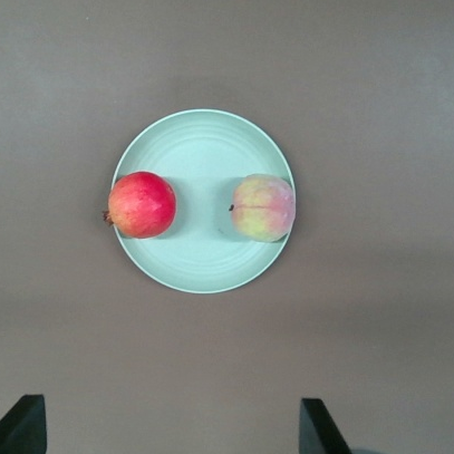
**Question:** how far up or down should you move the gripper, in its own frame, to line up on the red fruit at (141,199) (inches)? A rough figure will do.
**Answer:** Move the gripper 3 in up.

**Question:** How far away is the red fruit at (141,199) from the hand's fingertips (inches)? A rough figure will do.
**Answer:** 13 in, roughly.

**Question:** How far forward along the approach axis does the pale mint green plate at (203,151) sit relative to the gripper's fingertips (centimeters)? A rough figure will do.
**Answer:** Approx. 39 cm.

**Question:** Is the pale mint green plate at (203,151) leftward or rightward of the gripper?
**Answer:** From what I can see, right.

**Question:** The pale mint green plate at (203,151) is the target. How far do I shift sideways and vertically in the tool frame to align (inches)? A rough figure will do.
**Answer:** You'd move 1 in right and 5 in up.

